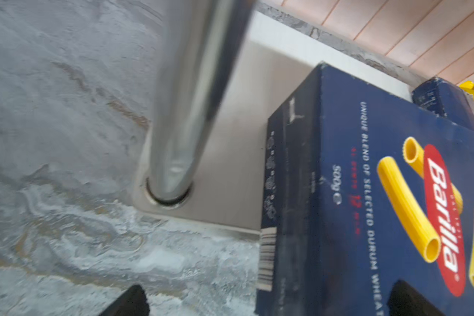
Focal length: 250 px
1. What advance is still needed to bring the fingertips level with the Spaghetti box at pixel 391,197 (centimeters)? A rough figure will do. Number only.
5
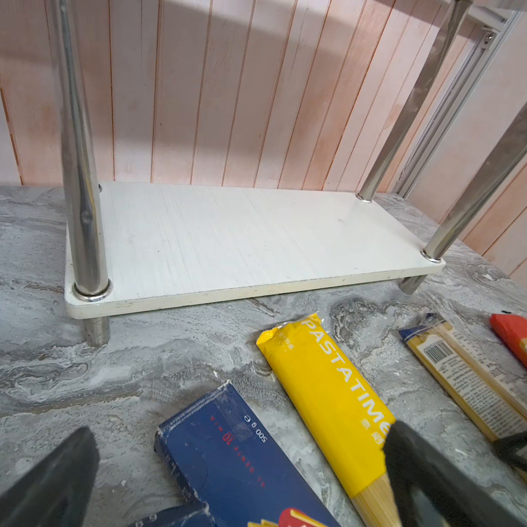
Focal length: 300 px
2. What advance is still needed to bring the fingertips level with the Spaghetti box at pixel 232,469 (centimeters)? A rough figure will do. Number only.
6
